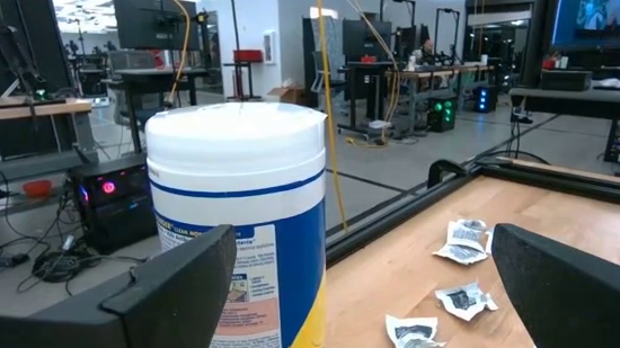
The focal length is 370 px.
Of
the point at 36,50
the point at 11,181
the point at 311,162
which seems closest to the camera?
the point at 311,162

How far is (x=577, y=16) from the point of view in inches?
38.23

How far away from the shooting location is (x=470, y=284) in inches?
15.61

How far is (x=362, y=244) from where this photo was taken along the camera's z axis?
476 mm

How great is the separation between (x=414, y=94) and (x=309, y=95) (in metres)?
1.972

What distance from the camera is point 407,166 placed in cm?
345.8

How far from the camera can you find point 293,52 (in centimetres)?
604.5

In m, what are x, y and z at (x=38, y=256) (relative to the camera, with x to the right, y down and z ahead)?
(-1.401, 0.426, 1.946)

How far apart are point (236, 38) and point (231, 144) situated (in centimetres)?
596.3

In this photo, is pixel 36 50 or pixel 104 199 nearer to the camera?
pixel 104 199

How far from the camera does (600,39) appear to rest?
3.591ft

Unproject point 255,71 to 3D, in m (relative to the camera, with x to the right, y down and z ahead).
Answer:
(-0.915, -1.731, 6.206)

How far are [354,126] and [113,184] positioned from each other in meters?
3.254

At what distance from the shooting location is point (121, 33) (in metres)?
2.069

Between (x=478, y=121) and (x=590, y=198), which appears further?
(x=478, y=121)

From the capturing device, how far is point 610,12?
1.077m

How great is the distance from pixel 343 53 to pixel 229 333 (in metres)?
4.378

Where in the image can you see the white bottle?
[241, 225]
